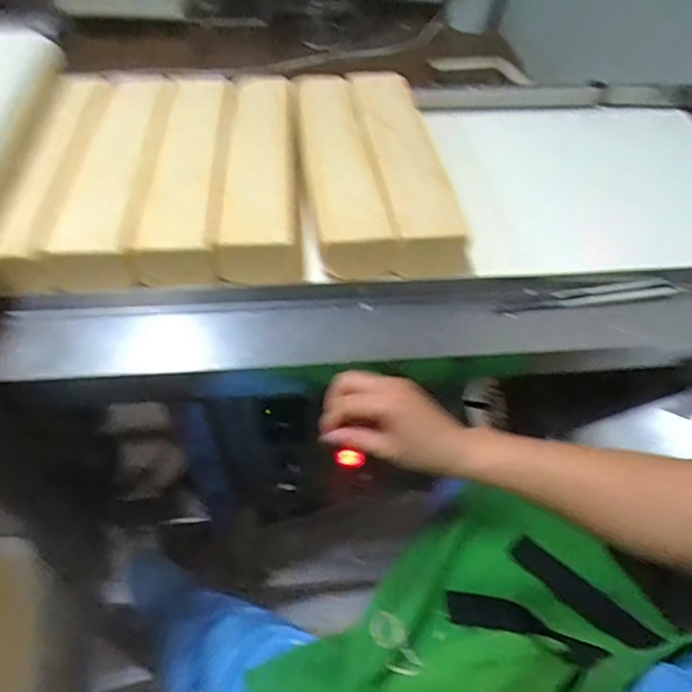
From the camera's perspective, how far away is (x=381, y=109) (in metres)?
0.671

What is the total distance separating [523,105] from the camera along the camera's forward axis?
838 mm

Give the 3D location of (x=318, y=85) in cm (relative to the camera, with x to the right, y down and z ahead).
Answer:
(-3.8, -35.4, 72.1)

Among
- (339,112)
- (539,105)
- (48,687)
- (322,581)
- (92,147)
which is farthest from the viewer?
(322,581)

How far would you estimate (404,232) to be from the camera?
53.7cm

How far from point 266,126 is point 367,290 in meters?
0.276

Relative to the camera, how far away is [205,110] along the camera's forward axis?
0.659 m

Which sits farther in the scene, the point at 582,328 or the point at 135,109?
the point at 135,109

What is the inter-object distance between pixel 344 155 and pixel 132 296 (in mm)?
292

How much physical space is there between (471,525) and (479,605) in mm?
106

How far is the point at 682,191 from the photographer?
0.940 metres

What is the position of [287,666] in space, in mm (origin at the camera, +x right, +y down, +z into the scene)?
(-64, 350, 579)

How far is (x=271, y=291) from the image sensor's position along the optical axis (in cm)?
52.2

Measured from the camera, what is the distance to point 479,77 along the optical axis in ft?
8.212

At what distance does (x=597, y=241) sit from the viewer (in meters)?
1.152

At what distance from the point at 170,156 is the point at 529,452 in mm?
490

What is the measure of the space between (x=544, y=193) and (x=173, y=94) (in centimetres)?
71.4

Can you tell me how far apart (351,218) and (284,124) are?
0.199m

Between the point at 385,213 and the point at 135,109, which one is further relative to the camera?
the point at 135,109

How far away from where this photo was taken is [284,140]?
0.634 meters

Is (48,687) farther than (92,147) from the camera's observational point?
No

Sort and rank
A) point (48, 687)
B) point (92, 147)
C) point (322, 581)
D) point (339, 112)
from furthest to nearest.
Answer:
point (322, 581) → point (339, 112) → point (92, 147) → point (48, 687)

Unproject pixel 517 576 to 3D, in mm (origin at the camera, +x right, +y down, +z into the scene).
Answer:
(180, 241, 556)
